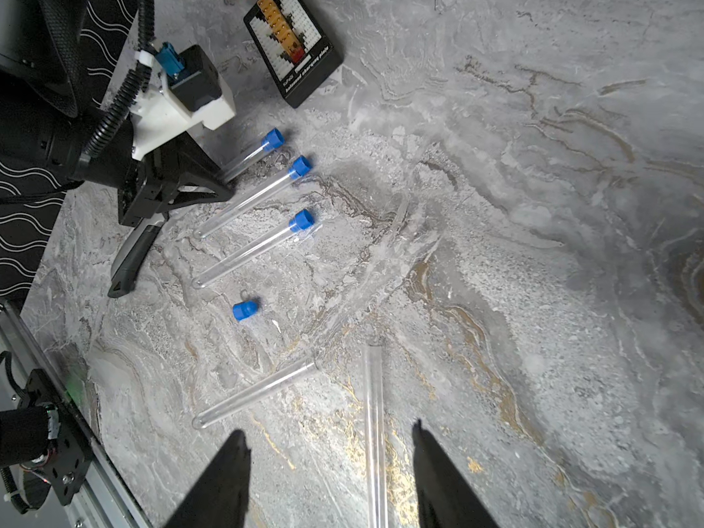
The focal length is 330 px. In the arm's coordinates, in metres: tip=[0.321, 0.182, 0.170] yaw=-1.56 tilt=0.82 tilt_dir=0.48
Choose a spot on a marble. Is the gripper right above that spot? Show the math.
Marble: at (592, 230)
Where the gripper would land: (436, 394)
Error right in the image ≈ 0.104 m
Error up in the image ≈ 0.097 m
Image right, in the arm's axes = (cos(yaw), sin(yaw)) = (cos(-1.56), sin(-1.56)) = (0.011, -1.000)
Image up, in the arm's axes = (-sin(yaw), cos(yaw)) = (1.000, 0.011)
Move = error right × image right + error up × image up = 0.104 × (0.011, -1.000) + 0.097 × (1.000, 0.011) = (0.098, -0.103) m
Goal = tip + move = (0.321, 0.182) + (0.098, -0.103) = (0.419, 0.079) m
Distance to move = √(0.098² + (-0.103)²) = 0.142 m
Lined up (within 0.02 m)? 0.142 ≥ 0.02, so no
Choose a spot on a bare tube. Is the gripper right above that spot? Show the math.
Bare tube: at (374, 433)
Where the gripper would land: (436, 394)
Error right in the image ≈ -0.044 m
Error up in the image ≈ -0.028 m
Image right, in the arm's axes = (cos(yaw), sin(yaw)) = (cos(-1.56), sin(-1.56)) = (0.011, -1.000)
Image up, in the arm's axes = (-sin(yaw), cos(yaw)) = (1.000, 0.011)
Move = error right × image right + error up × image up = -0.044 × (0.011, -1.000) + (-0.028) × (1.000, 0.011) = (-0.028, 0.044) m
Goal = tip + move = (0.321, 0.182) + (-0.028, 0.044) = (0.293, 0.226) m
Distance to move = √((-0.028)² + 0.044²) = 0.052 m
Lined up (within 0.02 m)? 0.052 ≥ 0.02, so no
